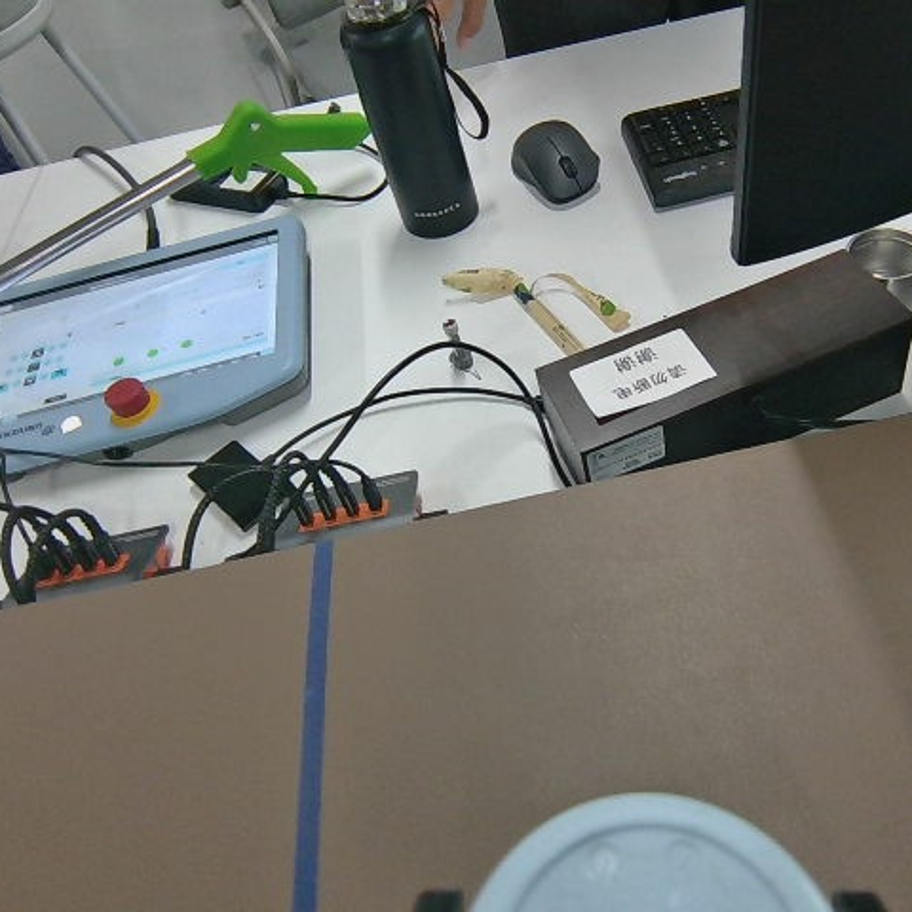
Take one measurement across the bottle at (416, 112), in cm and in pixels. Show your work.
Actual span ≈ 6.8 cm
Opposite edges: (370, 125), (451, 103)
Span in the image = sqrt((451 - 370)^2 + (125 - 103)^2) = 84 px
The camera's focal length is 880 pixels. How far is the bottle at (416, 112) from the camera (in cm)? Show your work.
Depth = focal length * actual span / span in the image = 880 * 6.8 / 84 = 71.2 cm
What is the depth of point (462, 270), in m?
0.74
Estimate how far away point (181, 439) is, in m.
0.66
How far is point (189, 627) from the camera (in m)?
0.43
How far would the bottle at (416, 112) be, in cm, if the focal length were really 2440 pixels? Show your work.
Depth = focal length * actual span / span in the image = 2440 * 6.8 / 84 = 197.5 cm
